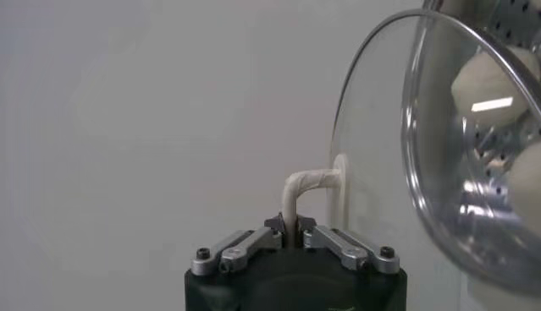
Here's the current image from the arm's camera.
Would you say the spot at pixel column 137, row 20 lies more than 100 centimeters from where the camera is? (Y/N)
N

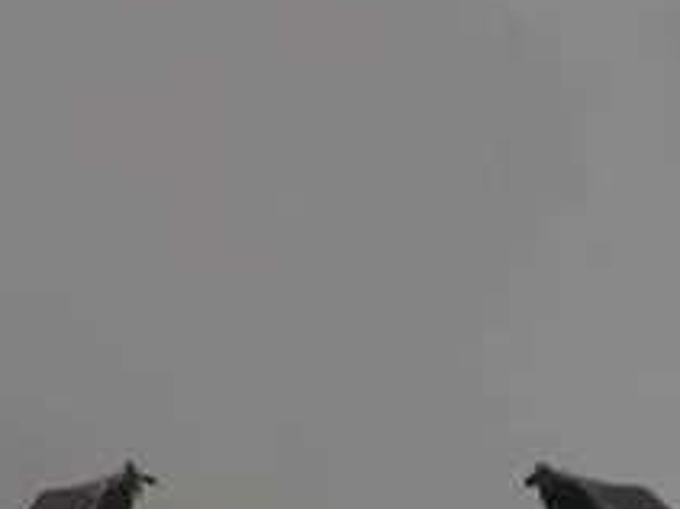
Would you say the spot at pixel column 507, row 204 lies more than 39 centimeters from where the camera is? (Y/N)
Y

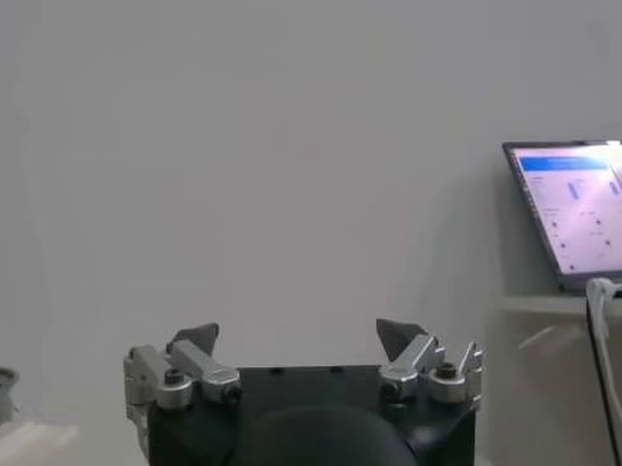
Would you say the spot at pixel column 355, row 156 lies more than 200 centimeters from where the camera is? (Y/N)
N

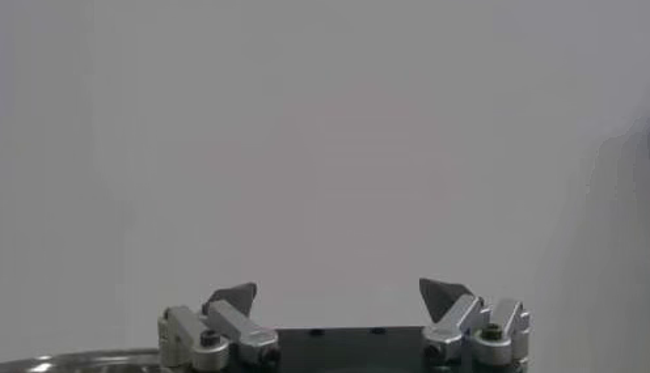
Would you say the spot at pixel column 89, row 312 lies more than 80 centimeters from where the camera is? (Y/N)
N

